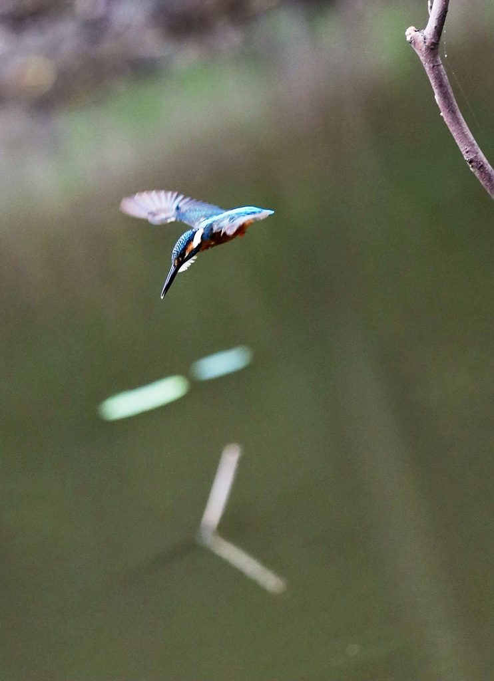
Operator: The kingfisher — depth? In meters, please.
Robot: Roughly 1.33 meters
